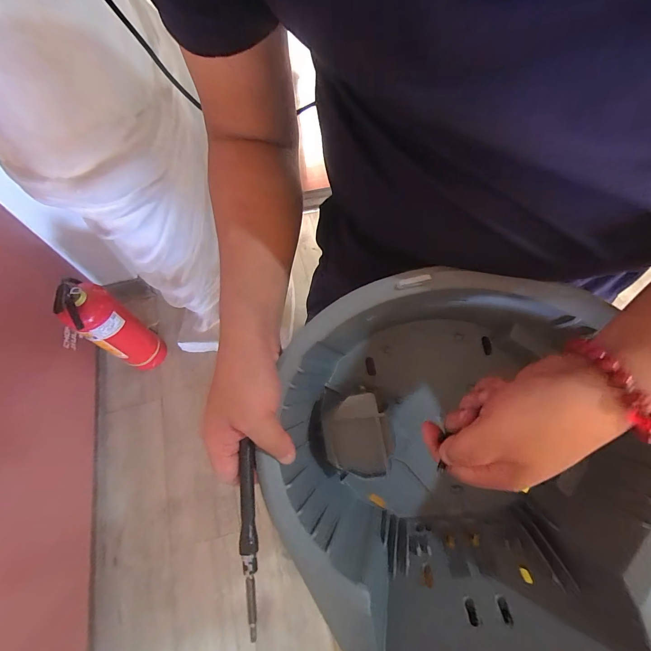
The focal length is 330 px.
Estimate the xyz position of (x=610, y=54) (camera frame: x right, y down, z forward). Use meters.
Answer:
(0.125, -0.119, 0.144)

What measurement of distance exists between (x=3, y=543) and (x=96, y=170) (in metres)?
1.03

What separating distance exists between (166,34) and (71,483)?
1.23 m

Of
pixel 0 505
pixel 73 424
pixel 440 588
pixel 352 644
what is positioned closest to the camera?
pixel 352 644

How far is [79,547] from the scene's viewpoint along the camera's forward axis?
42.08 inches

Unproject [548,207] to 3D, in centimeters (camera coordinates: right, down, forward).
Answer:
(12.8, -6.8, 18.9)

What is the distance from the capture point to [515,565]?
28.7 centimetres

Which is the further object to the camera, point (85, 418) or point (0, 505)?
point (85, 418)

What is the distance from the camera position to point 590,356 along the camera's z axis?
190mm

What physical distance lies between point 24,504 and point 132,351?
0.48 meters

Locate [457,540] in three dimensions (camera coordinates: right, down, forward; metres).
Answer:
(0.130, 0.213, 0.324)

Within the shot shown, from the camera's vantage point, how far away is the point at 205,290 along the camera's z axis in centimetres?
101.5

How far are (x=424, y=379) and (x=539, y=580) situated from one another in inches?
7.69

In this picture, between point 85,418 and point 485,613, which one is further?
point 85,418

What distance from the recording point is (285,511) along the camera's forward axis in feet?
0.86

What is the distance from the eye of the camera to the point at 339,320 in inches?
11.15

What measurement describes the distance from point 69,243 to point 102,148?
0.74 meters

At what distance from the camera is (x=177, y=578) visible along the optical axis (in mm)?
893

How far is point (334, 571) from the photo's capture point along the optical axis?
0.25 metres

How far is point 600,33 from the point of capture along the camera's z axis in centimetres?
14.1

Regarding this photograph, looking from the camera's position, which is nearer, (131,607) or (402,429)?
(402,429)

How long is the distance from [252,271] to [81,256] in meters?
1.06

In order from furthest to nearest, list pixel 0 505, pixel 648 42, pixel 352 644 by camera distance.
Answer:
1. pixel 0 505
2. pixel 352 644
3. pixel 648 42
